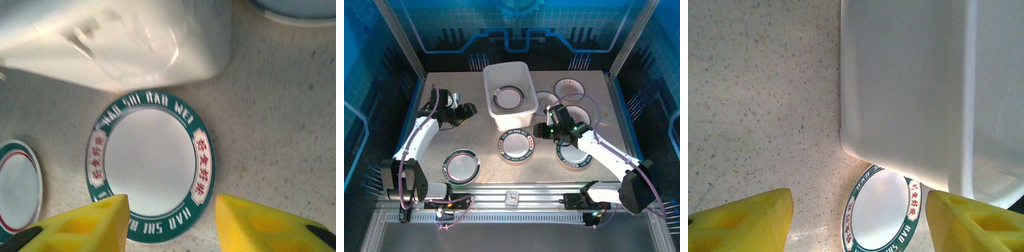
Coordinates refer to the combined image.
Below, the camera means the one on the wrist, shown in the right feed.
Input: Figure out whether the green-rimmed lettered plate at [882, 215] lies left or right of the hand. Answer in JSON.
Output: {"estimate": "right"}
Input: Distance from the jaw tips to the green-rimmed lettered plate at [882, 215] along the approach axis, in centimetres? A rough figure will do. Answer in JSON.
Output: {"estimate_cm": 17}
